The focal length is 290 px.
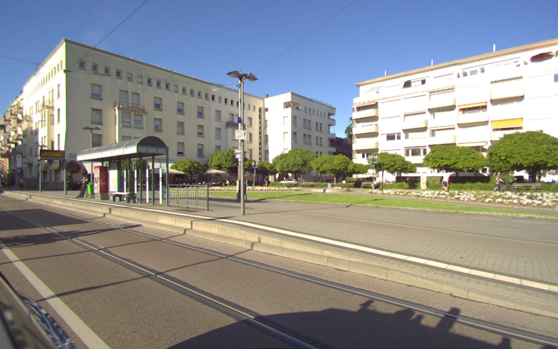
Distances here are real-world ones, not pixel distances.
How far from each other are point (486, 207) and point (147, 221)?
14872 mm

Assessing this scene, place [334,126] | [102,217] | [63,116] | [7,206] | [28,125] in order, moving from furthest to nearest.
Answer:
[334,126] > [28,125] > [63,116] > [7,206] > [102,217]

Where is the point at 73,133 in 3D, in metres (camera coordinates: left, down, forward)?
(25.57, -5.01, 36.89)

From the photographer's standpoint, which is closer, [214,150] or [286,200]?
[286,200]

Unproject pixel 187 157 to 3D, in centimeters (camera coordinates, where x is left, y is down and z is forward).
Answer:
(1480, -268, 4925)

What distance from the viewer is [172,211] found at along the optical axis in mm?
11003

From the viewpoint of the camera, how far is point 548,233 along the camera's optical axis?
788 cm

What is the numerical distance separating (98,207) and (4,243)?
18.6ft

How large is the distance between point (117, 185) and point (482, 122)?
46529 mm

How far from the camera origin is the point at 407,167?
35.0 meters

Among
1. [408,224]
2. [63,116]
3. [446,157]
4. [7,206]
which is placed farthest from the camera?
[63,116]

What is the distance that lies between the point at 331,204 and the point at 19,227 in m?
13.1

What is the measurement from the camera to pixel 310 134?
211 feet

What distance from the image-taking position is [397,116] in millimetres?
48890

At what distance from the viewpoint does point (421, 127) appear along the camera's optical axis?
151 ft

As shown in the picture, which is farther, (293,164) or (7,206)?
(293,164)

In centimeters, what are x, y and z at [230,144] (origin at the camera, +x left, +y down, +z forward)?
(845, -546, 5547)

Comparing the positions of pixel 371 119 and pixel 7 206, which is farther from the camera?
pixel 371 119

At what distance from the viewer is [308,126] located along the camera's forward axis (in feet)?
211

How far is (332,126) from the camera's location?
237 ft

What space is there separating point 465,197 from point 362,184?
1040 inches

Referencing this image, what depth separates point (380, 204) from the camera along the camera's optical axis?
15252 mm

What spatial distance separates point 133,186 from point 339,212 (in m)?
13.3
